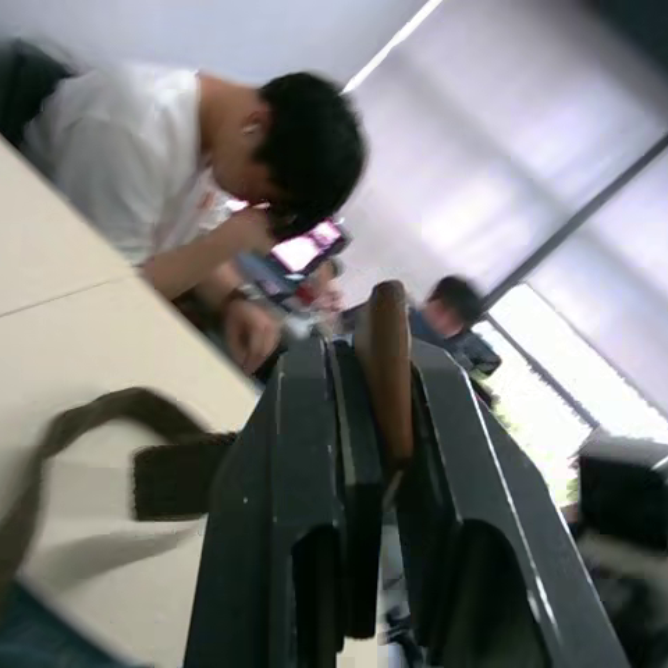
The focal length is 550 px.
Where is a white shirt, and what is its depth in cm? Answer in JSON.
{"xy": [114, 138], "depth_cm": 78.4}
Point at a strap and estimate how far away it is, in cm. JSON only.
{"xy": [9, 543], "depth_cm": 24.6}
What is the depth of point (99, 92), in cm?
78.7
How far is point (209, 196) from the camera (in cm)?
91.1
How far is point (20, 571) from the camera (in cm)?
24.2
